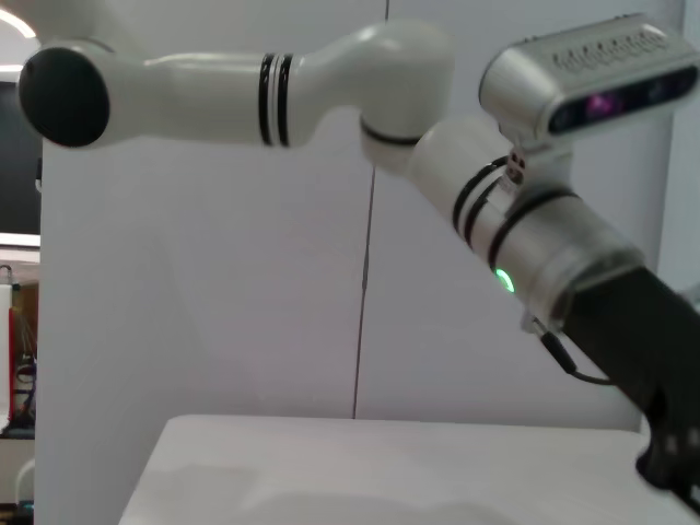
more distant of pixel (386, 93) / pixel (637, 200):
Pixel (637, 200)
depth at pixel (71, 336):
725 mm
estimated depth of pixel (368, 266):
762 mm
